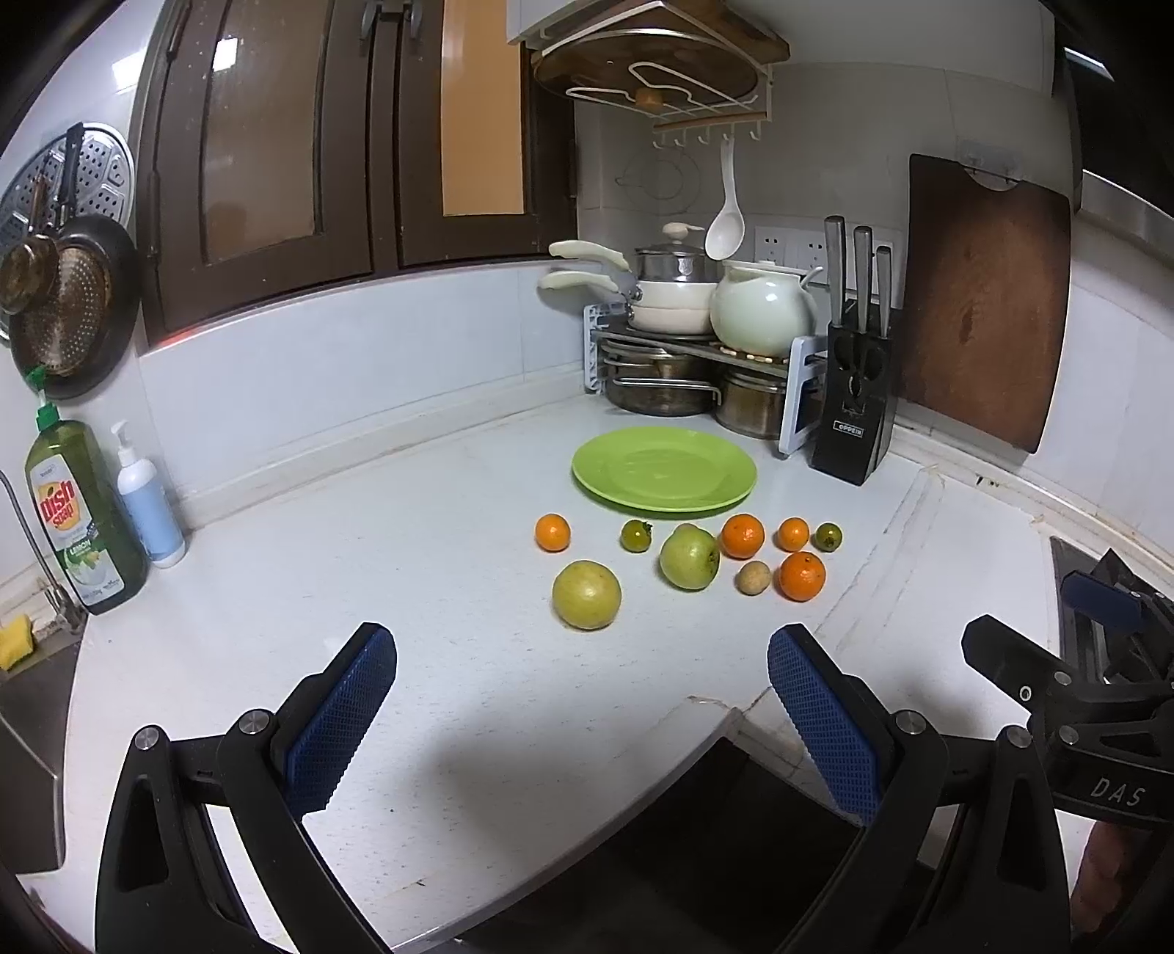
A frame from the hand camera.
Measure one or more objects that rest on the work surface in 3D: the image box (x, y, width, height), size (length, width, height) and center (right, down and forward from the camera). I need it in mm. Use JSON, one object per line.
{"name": "yellow-green round fruit", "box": [552, 560, 69, 70], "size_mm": [49, 31, 46], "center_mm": [0, 91, 320]}

